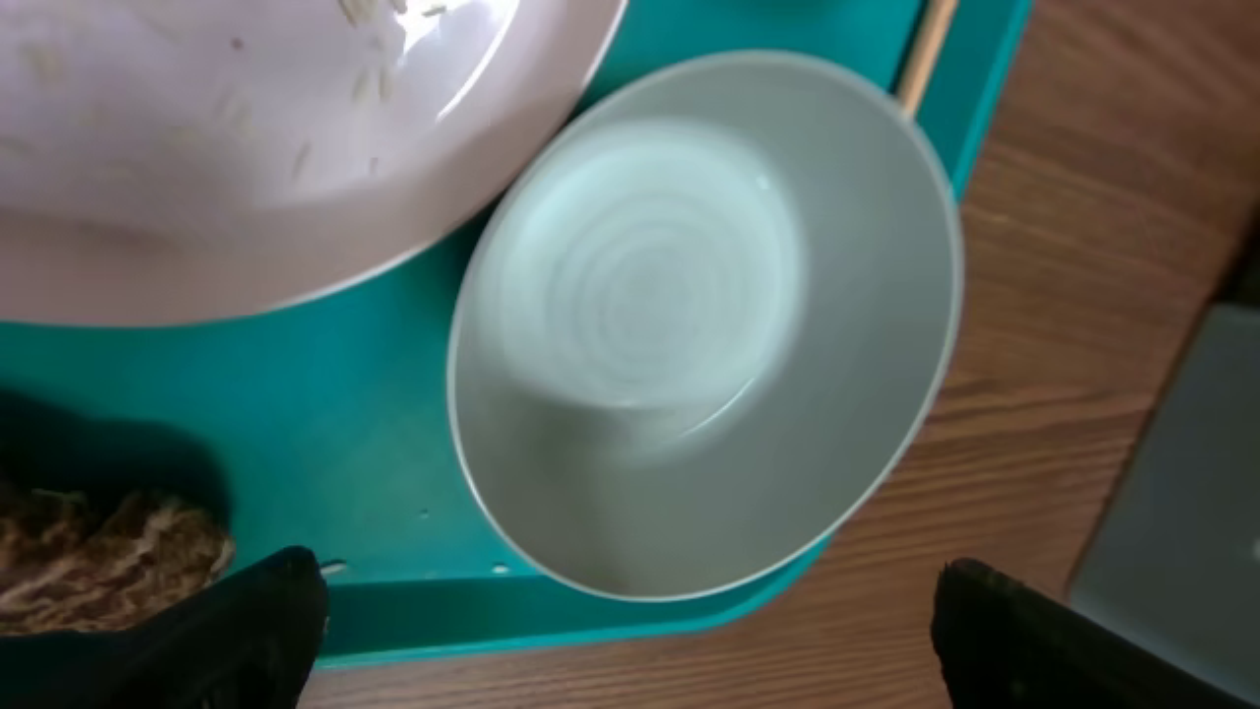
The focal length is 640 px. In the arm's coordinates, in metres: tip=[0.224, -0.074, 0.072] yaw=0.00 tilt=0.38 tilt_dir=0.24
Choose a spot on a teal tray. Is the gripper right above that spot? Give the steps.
Teal tray: pixel (394, 491)
Going straight down, the gripper lands at: (521, 393)
Gap right in the image: about -0.033 m
Gap up in the image: about -0.029 m
Image right, in the arm's axes = (cos(yaw), sin(yaw)) = (cos(0.00), sin(0.00)) = (1.000, 0.000)
Image up, in the arm's axes = (-sin(yaw), cos(yaw)) = (0.000, 1.000)
Move = gap right * image right + gap up * image up = -0.033 * (1.000, 0.000) + (-0.029) * (0.000, 1.000) = (-0.033, -0.029) m
Target = tip + move = (0.224, -0.074) + (-0.033, -0.029) = (0.191, -0.103) m
Distance to move = sqrt((-0.033)^2 + (-0.029)^2) = 0.044 m
Lined up (within 0.02 m)? 0.044 >= 0.02, so no
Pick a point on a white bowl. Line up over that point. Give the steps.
White bowl: pixel (711, 314)
Going straight down, the gripper lands at: (521, 393)
Gap right in the image: about 0.056 m
Gap up in the image: about 0.013 m
Image right, in the arm's axes = (cos(yaw), sin(yaw)) = (cos(0.00), sin(0.00)) = (1.000, 0.000)
Image up, in the arm's axes = (-sin(yaw), cos(yaw)) = (0.000, 1.000)
Move = gap right * image right + gap up * image up = 0.056 * (1.000, 0.000) + 0.013 * (0.000, 1.000) = (0.056, 0.013) m
Target = tip + move = (0.224, -0.074) + (0.056, 0.013) = (0.280, -0.061) m
Distance to move = sqrt(0.056^2 + 0.013^2) = 0.057 m
Lined up to begin with (within 0.02 m)? 0.057 >= 0.02, so no
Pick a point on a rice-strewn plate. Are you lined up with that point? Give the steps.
Rice-strewn plate: pixel (235, 178)
Going straight down, the gripper lands at: (521, 393)
Gap right in the image: about -0.054 m
Gap up in the image: about 0.053 m
Image right, in the arm's axes = (cos(yaw), sin(yaw)) = (cos(0.00), sin(0.00)) = (1.000, 0.000)
Image up, in the arm's axes = (-sin(yaw), cos(yaw)) = (0.000, 1.000)
Move = gap right * image right + gap up * image up = -0.054 * (1.000, 0.000) + 0.053 * (0.000, 1.000) = (-0.054, 0.053) m
Target = tip + move = (0.224, -0.074) + (-0.054, 0.053) = (0.170, -0.021) m
Distance to move = sqrt((-0.054)^2 + 0.053^2) = 0.076 m
Lined up (within 0.02 m)? 0.076 >= 0.02, so no
